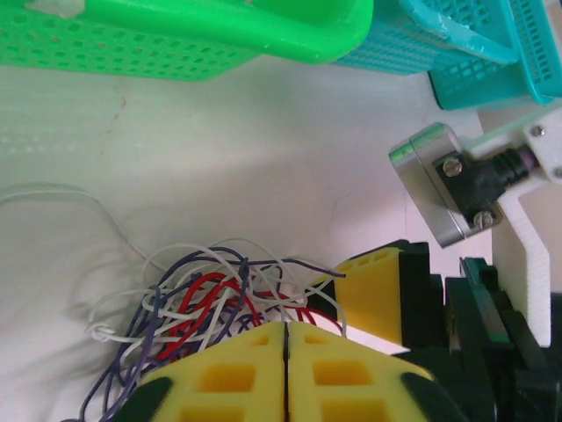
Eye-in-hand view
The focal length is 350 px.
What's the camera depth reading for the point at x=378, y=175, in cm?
It's roughly 32.0cm from the lens.

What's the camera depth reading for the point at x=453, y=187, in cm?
It's roughly 11.4cm from the lens.

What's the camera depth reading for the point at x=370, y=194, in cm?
It's roughly 30.5cm from the lens.

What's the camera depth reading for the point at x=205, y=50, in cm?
It's roughly 15.0cm from the lens.

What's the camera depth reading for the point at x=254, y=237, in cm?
It's roughly 21.5cm from the lens.

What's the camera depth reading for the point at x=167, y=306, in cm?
It's roughly 14.9cm from the lens.

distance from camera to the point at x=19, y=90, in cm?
Approximately 14.9cm.

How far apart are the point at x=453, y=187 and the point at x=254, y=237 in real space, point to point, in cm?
The distance is about 12.7cm.

